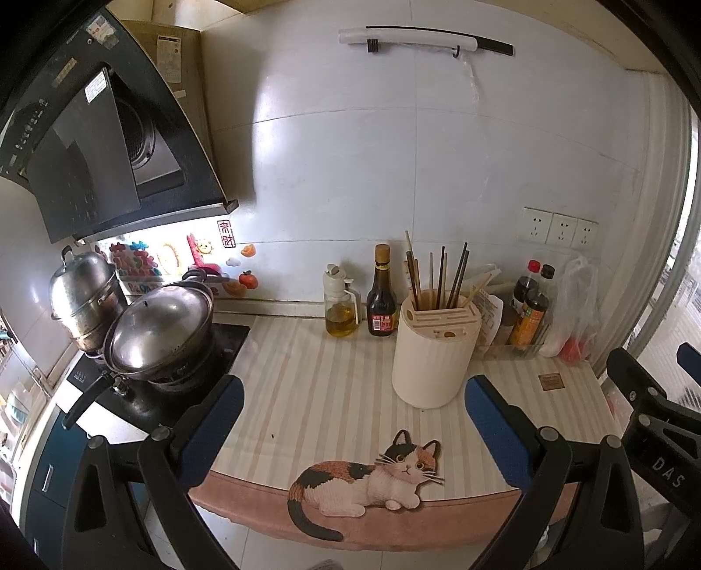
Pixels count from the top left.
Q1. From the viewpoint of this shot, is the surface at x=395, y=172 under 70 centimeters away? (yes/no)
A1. yes

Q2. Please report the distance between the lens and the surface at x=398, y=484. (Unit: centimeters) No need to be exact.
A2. Approximately 38 centimeters.

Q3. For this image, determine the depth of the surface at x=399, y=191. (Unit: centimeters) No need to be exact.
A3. It's roughly 52 centimeters from the lens.

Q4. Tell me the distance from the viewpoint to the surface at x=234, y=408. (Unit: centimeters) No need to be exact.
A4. That's 10 centimeters.

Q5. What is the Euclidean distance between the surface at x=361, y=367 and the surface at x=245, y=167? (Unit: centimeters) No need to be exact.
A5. That's roughly 53 centimeters.

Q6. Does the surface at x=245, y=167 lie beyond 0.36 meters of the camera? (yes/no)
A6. yes

